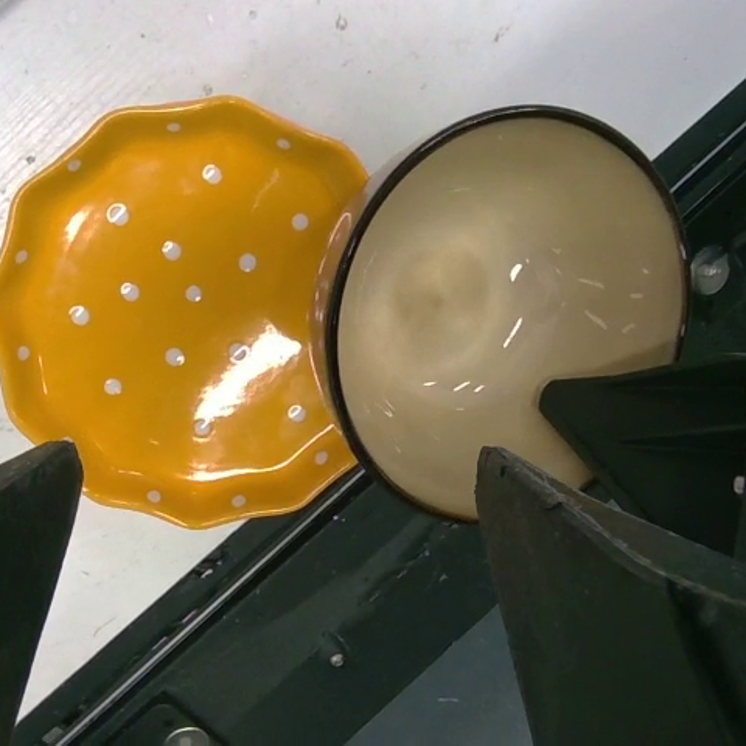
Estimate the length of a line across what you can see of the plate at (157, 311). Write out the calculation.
Physical size ≈ 18.9 cm
Edge pixels: (161, 520), (180, 102)
Size in the image = √((180 − 161)² + (520 − 102)²) = 418 px
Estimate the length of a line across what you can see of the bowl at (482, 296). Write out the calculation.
Physical size ≈ 12.6 cm
Edge pixels: (382, 478), (623, 136)
Size in the image = √((623 − 382)² + (478 − 136)²) = 418 px
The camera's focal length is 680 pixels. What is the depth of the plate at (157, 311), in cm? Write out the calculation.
Depth = focal length × physical size ÷ size in the image = 680 × 18.9 ÷ 418 = 30.7 cm
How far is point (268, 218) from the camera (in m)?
0.307
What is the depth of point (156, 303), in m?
0.311
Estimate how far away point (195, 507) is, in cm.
33.1
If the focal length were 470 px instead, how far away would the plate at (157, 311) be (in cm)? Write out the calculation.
Depth = focal length × physical size ÷ size in the image = 470 × 18.9 ÷ 418 = 21.3 cm
